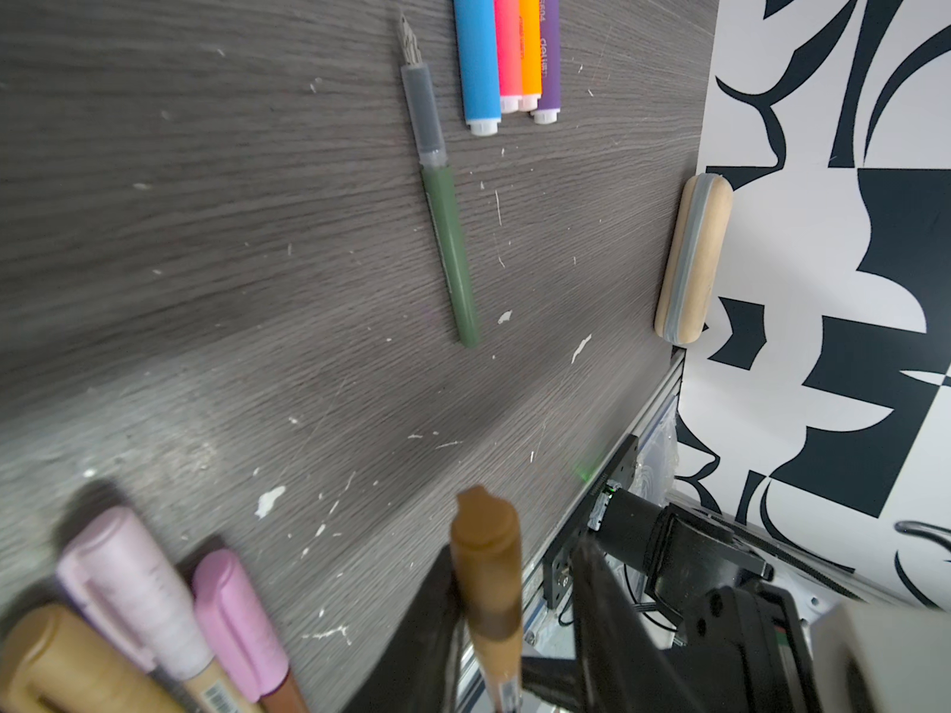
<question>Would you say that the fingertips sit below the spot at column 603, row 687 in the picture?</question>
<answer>No.</answer>
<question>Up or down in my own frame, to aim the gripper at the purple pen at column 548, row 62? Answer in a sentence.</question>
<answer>For pointing at the purple pen at column 548, row 62, the required vertical shift in gripper coordinates is up.</answer>
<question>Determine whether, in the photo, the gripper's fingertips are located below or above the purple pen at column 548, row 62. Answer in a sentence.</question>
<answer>The gripper's fingertips appear below the purple pen at column 548, row 62 in the photo.</answer>
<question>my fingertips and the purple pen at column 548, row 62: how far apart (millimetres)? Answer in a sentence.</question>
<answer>Right now, the purple pen at column 548, row 62 is 200 millimetres from the gripper tips.</answer>
